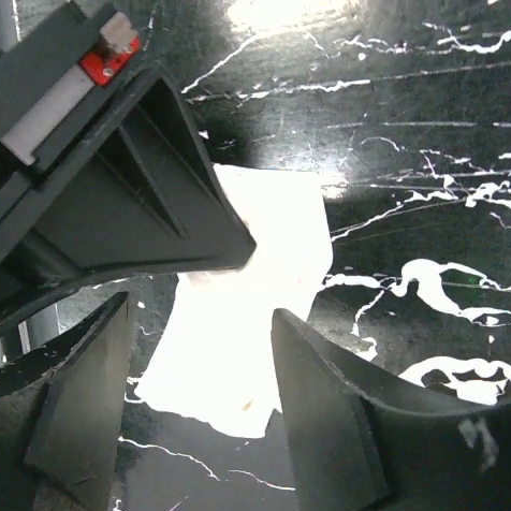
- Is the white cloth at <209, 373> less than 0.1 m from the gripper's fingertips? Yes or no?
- yes
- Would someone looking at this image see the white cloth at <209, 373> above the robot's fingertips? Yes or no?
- no
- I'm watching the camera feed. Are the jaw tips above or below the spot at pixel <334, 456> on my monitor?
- above
